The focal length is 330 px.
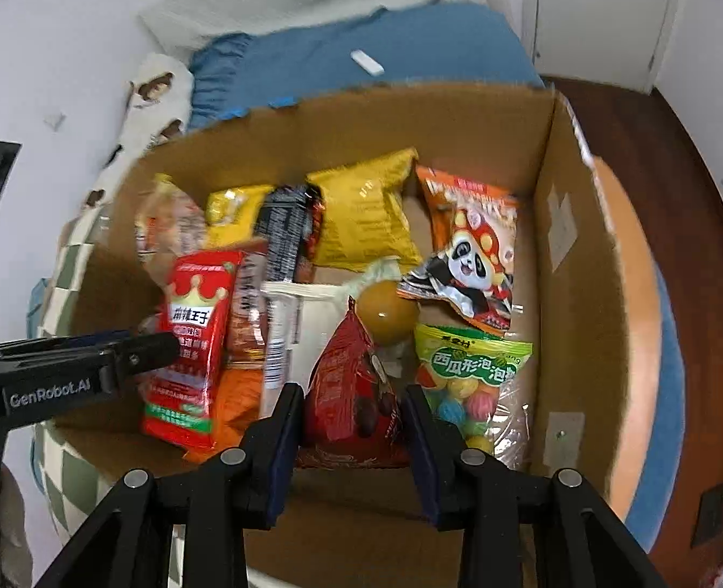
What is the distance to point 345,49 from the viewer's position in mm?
911

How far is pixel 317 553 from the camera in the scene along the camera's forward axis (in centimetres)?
11.7

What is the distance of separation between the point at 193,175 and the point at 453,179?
0.217m

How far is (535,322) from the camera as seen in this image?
0.196 meters

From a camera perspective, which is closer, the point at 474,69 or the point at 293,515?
the point at 293,515

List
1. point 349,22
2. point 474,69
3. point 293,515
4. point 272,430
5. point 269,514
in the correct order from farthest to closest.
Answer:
point 349,22 > point 474,69 > point 293,515 > point 272,430 > point 269,514

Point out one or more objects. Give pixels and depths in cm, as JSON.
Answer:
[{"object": "dark red triangular packet", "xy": [347, 394], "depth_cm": 9.7}, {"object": "cardboard box", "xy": [585, 286], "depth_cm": 12.9}, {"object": "orange panda packet", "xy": [471, 243], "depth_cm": 18.7}, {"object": "round yellow jelly", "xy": [388, 311], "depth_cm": 19.3}, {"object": "green gumball bag", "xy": [471, 379], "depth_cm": 16.8}]

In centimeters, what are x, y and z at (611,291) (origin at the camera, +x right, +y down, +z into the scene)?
(9.9, -0.2, 10.4)

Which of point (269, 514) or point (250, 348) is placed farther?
point (250, 348)

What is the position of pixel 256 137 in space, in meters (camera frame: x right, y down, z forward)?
(-0.074, -0.113, 0.212)

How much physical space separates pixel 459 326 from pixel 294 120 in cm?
17.2

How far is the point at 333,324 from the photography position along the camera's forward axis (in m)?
0.194

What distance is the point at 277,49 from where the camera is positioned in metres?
0.997

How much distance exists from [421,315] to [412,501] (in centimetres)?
12.2

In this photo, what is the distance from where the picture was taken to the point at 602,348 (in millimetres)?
108

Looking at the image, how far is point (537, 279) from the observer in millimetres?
205

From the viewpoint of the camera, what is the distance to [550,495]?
0.062m

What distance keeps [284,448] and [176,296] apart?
0.153 meters
